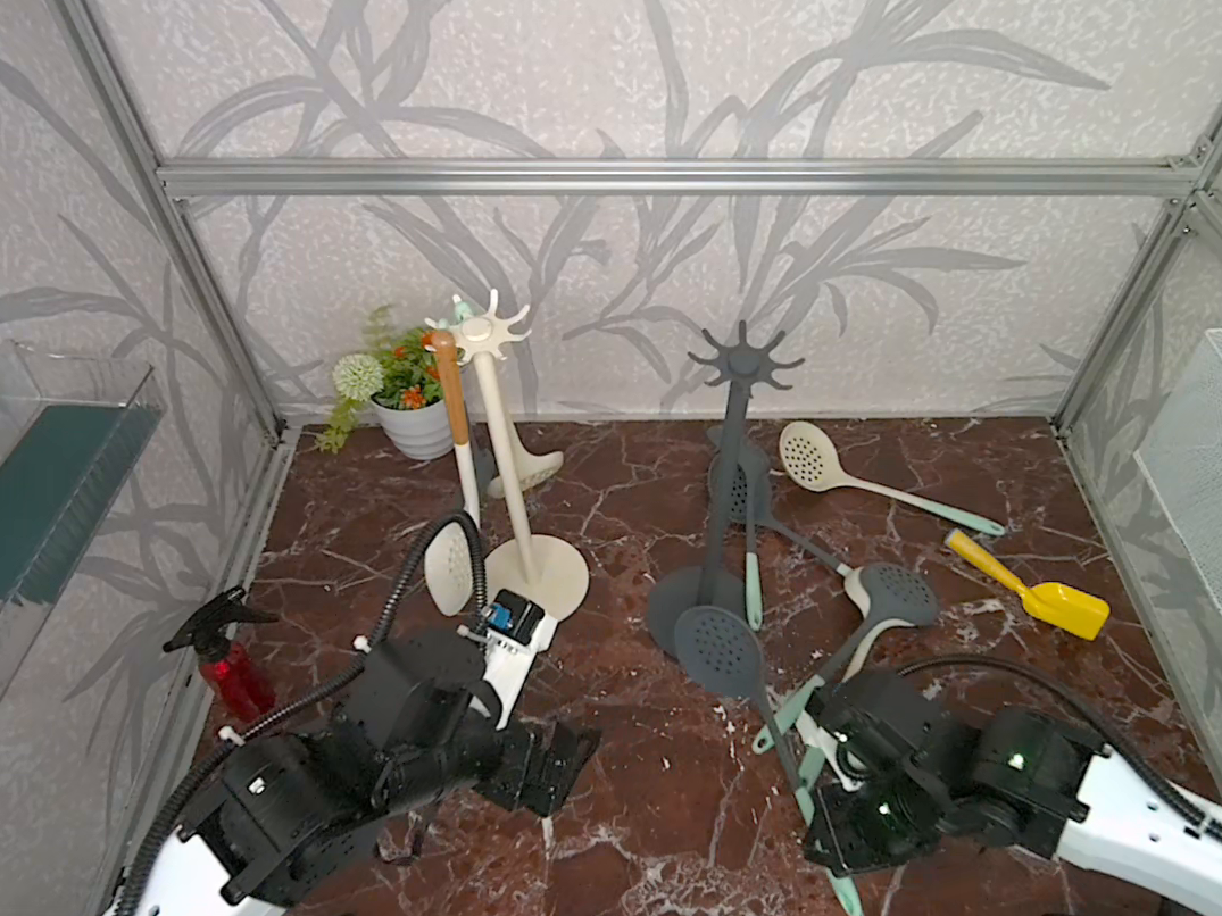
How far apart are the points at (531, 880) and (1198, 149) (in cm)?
107.4
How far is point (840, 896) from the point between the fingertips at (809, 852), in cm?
4.8
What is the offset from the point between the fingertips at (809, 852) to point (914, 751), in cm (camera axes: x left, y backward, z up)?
-3.7, 16.5, 14.0
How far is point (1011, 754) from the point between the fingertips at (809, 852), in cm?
27.1
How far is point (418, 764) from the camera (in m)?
0.535
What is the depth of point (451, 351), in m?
0.734
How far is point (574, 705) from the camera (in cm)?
95.0
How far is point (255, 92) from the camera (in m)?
0.901
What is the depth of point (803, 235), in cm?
104.5
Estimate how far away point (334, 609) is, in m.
1.033
